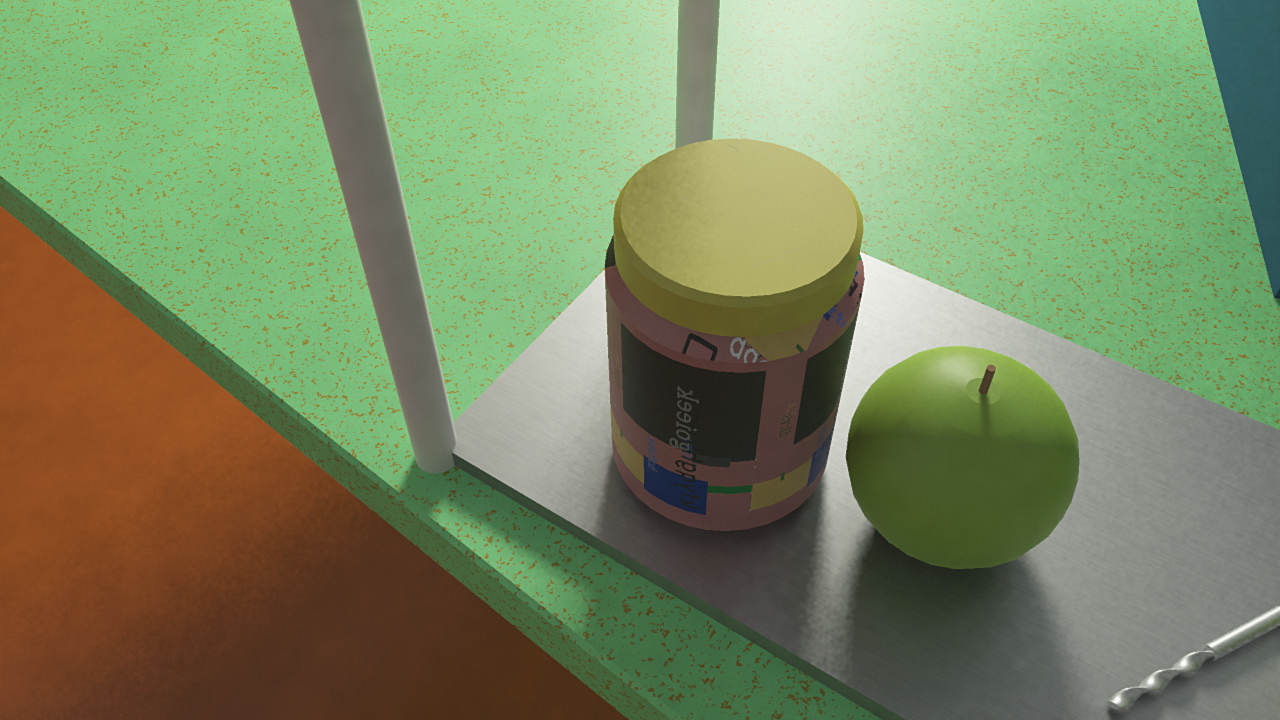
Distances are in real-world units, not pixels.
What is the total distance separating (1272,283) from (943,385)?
209 millimetres

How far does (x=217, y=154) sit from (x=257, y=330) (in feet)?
0.385

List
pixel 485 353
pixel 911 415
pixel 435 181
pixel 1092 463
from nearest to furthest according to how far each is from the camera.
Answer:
pixel 911 415, pixel 1092 463, pixel 485 353, pixel 435 181

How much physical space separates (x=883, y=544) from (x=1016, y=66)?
0.973ft

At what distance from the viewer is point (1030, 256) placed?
1.481 ft

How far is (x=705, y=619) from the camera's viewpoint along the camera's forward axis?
1.131 feet

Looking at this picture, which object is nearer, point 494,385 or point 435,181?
point 494,385

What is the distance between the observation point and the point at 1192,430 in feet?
1.254

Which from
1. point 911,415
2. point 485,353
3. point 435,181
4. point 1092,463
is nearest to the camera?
point 911,415

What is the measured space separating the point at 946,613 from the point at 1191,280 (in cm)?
19.9

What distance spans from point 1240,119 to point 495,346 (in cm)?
35.1

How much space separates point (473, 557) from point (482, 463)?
0.033m

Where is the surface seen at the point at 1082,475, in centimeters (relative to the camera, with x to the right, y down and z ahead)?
(15.0, 3.9, 37.0)

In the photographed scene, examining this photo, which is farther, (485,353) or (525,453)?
(485,353)

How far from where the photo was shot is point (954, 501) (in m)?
0.306

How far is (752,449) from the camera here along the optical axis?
317 millimetres

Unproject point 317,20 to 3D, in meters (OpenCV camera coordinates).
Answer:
(-0.073, -0.077, 0.248)

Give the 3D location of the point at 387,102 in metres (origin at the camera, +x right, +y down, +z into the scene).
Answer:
(-0.121, -0.123, 0.524)

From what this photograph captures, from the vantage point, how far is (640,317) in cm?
29.6

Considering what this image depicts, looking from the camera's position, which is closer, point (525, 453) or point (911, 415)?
point (911, 415)

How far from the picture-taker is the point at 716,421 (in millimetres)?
307

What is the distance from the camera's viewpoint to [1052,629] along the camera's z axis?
33.3 centimetres

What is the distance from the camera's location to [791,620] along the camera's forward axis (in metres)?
0.336
